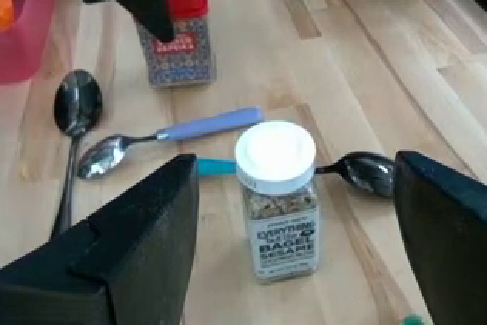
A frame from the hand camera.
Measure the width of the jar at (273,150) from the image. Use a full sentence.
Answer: A grasp on the jar at (273,150) requires a jaw opening of about 0.041m.
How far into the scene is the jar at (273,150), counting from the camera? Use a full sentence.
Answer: From the viewpoint of this photo, the jar at (273,150) is 0.277m away.
